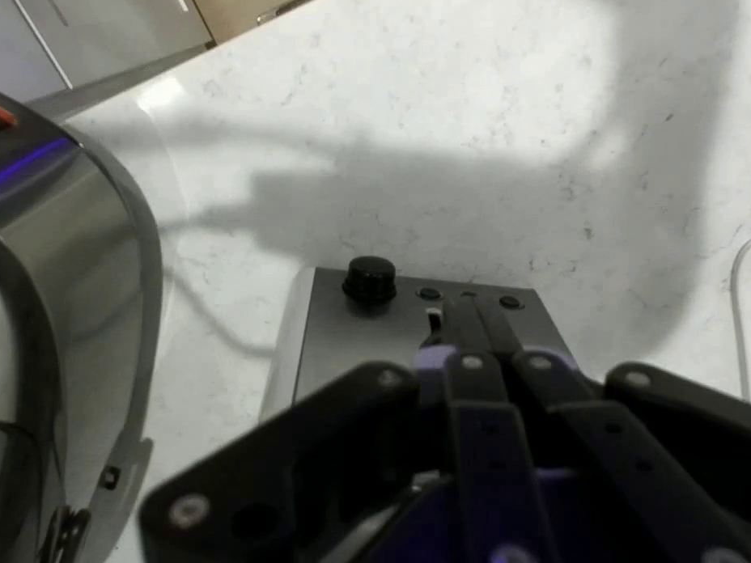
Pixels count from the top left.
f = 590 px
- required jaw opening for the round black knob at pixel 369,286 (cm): 2.6
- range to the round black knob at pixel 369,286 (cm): 31.2
